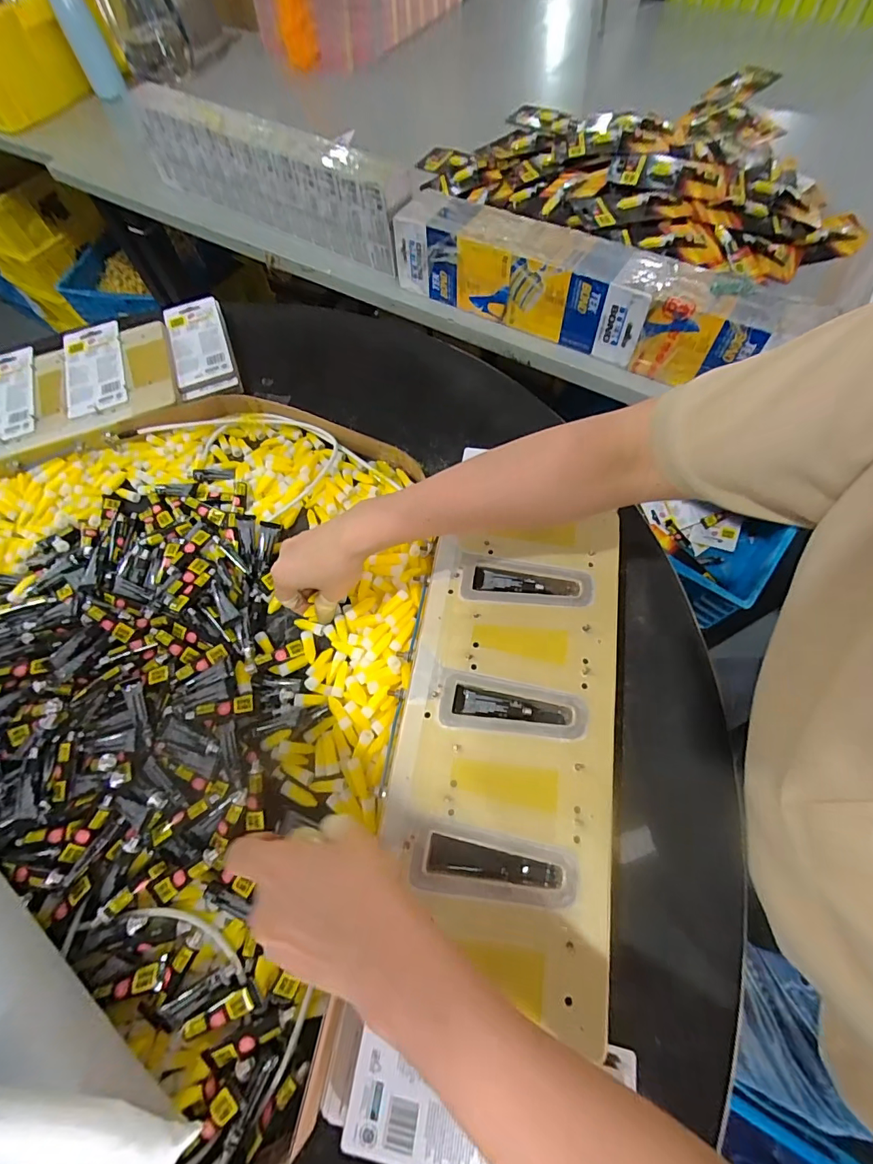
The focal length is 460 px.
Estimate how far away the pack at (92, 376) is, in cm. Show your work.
Opposite edges: (98, 324), (98, 414)
Physical size ~ 11.5 cm
Size in pixels = 414 - 324 = 90 px
Depth = focal length * physical size / size in pixels = 460 * 11.5 / 90 = 58.8 cm
